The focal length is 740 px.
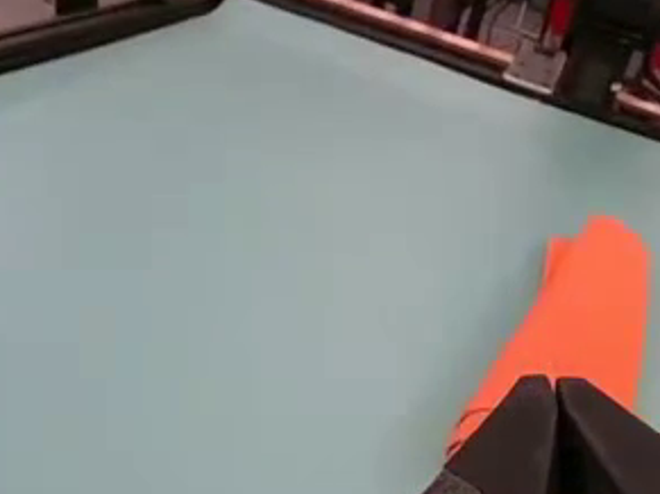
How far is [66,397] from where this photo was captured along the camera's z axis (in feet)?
1.036

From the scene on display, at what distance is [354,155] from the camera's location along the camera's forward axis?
563 mm

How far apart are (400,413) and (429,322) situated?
76 millimetres

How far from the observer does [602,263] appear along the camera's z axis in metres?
0.401

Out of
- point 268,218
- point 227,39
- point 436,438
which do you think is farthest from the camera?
point 227,39

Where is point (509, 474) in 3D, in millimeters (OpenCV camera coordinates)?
(18, 23, 70)

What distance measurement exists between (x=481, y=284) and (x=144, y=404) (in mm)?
212

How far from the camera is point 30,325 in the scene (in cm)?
35.0

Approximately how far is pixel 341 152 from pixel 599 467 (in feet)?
1.635

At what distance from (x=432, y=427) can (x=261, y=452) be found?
0.078 metres

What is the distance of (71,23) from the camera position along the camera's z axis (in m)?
0.624

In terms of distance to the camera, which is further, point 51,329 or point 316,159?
point 316,159

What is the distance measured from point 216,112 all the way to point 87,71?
100 millimetres

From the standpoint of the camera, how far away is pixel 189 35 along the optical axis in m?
0.712

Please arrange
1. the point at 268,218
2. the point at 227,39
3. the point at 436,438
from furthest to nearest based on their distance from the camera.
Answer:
the point at 227,39
the point at 268,218
the point at 436,438

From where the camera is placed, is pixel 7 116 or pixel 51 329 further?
pixel 7 116

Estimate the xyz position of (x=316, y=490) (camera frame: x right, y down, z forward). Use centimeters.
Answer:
(-0.5, 9.6, 29.1)

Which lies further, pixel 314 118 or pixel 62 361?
pixel 314 118

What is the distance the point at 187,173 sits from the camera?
1.611 ft

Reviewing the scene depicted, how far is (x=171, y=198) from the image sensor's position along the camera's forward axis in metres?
0.461

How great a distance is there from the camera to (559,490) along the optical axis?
86mm

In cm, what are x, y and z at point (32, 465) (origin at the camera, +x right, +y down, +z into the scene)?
(-10.4, 7.9, 28.5)

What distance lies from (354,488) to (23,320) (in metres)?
0.164
